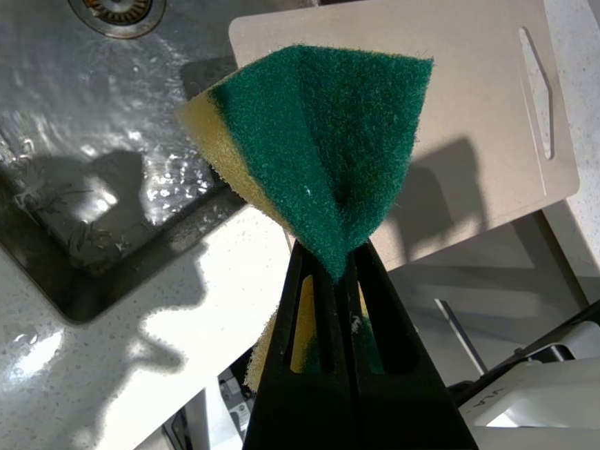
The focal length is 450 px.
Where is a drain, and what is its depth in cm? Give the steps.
Location: (134, 21)
Edge pixels: (81, 19), (160, 19)
Span in the image = 160 − 81 = 79 px
True span ≈ 8.0 cm
Distance = focal length × true span / span in the image = 450 × 8.0 / 79 = 45.6 cm
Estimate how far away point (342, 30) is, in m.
0.348
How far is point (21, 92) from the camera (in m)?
0.434
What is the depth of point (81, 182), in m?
0.454
